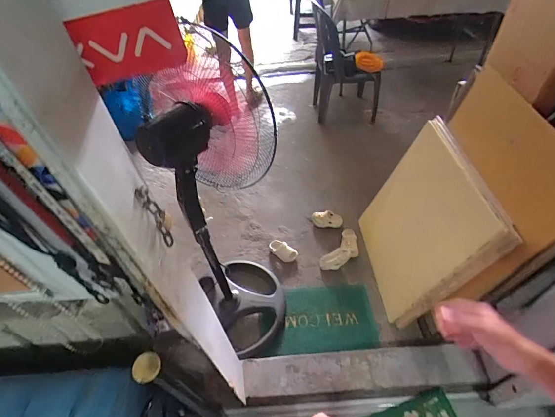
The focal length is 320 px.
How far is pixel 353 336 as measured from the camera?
1399mm

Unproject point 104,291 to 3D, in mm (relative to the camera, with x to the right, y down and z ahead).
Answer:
(-316, 152, 583)

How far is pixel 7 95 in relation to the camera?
27.2cm

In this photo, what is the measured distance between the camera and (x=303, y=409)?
123.5cm

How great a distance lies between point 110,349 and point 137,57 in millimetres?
647

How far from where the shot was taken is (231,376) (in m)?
1.223

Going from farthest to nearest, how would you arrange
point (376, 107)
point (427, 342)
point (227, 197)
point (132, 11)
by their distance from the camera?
point (376, 107) > point (227, 197) > point (427, 342) > point (132, 11)

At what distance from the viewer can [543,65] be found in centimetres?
94.5

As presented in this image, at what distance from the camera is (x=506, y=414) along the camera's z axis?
1.142 meters

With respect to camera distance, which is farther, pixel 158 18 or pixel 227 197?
pixel 227 197

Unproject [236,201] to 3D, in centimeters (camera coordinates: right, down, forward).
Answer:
(-25.5, -4.2, 199.4)

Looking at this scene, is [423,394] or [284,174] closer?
[423,394]

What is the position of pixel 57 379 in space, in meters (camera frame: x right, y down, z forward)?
(-0.409, 0.316, 0.590)

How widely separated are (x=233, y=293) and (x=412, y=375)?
80.1cm

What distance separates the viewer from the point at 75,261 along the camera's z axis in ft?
1.675

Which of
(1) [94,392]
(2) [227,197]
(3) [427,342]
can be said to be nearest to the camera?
(1) [94,392]

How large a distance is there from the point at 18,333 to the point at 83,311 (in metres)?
0.181

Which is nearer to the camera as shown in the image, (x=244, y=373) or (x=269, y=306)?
(x=244, y=373)

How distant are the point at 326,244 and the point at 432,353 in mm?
700

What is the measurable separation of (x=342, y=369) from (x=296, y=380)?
0.189 meters

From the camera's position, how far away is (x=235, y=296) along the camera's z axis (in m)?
1.462

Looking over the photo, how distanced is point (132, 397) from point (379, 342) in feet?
3.444

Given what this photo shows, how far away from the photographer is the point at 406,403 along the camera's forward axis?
47.68 inches
